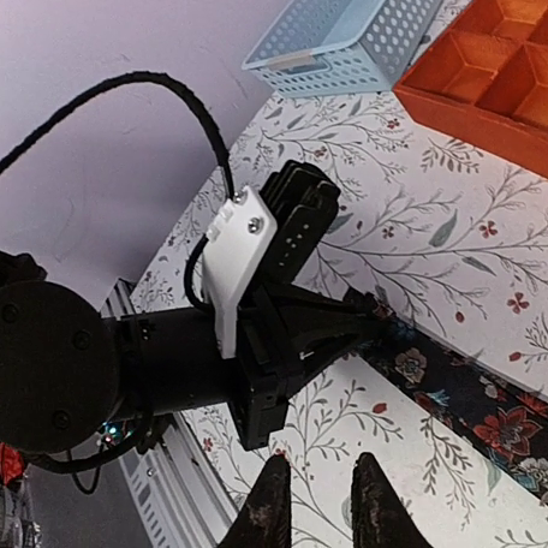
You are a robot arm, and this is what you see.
[request] To get the tool pointing straight at the orange tray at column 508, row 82, which way do I go and by how much (cm)?
[reply] Right: 15.6 centimeters and up: 9.3 centimeters
[request] Forward gap along the tool axis between gripper tips and the orange tray (cm)?
[reply] 25.4 centimeters
